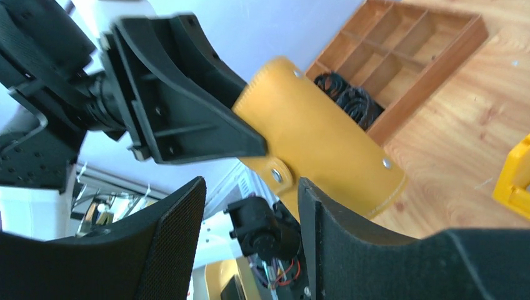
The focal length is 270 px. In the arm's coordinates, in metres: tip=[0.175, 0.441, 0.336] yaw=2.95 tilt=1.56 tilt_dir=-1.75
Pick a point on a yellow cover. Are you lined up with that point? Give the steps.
Yellow cover: pixel (322, 150)
Where the gripper would land, going straight down: (440, 284)
Gap right in the image ≈ 0.037 m (measured parallel to the ground, though from here the point appears left of the landing spot)
Gap up in the image ≈ 0.015 m
Image right, in the arm's axes = (cos(yaw), sin(yaw)) = (cos(2.95), sin(2.95)) = (-0.982, 0.190)
Image up, in the arm's axes = (-sin(yaw), cos(yaw)) = (-0.190, -0.982)
Move = gap right * image right + gap up * image up = 0.037 * (-0.982, 0.190) + 0.015 * (-0.190, -0.982) = (-0.039, -0.008) m
Goal = tip + move = (0.175, 0.441) + (-0.039, -0.008) = (0.136, 0.433) m
Length of the move = sqrt((-0.039)^2 + (-0.008)^2) = 0.040 m
Lined up (within 0.02 m)? 0.040 >= 0.02, so no
